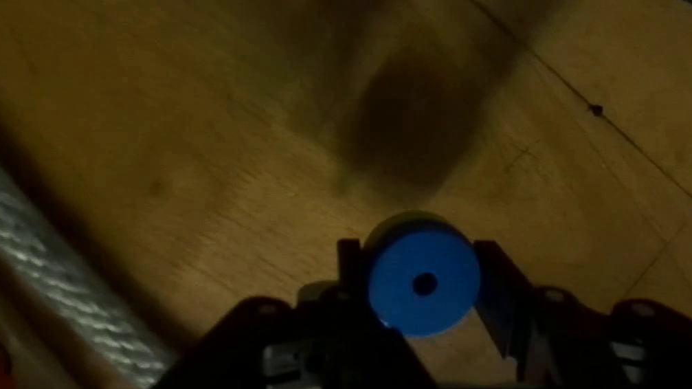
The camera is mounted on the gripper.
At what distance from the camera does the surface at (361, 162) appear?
18.8 centimetres
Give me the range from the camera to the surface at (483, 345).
21.6 centimetres
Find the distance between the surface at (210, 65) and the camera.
17.1 centimetres
